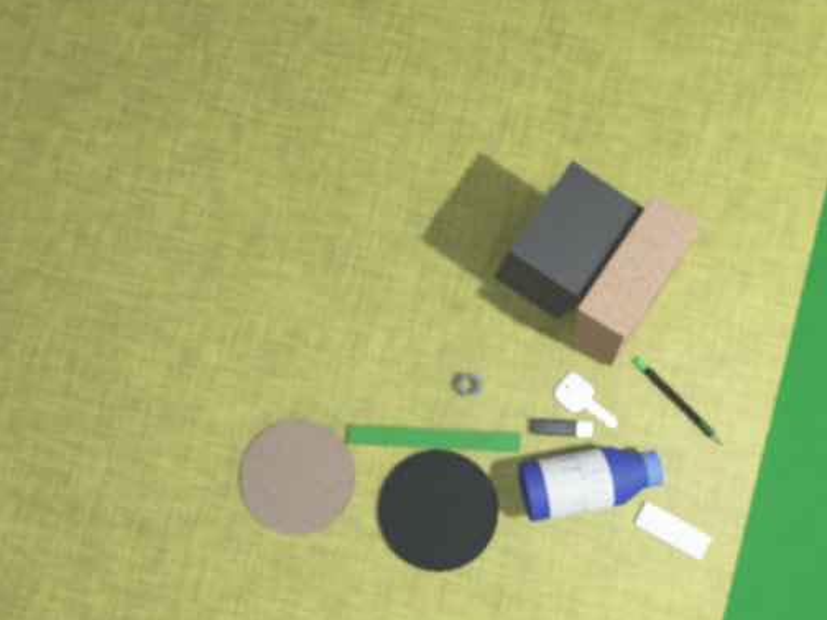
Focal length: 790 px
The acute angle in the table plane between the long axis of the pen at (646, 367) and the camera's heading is 49 deg.
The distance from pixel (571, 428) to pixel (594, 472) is 5.3 cm.
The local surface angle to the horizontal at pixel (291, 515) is 0 deg.
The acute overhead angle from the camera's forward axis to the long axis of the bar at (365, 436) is 88 deg.
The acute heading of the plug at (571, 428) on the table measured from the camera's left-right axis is 3 deg.
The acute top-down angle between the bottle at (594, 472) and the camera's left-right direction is 11 deg.
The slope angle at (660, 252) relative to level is 12 deg.
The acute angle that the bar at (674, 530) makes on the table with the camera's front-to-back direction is 66 deg.
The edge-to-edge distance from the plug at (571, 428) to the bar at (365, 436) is 1.0 cm.
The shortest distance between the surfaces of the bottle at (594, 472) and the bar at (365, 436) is 1.1 cm.
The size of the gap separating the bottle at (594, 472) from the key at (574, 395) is 2.2 cm.
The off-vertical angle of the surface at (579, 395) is 89 deg.
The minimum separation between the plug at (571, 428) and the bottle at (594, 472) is 1.4 cm.
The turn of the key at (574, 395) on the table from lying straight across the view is 39 deg.
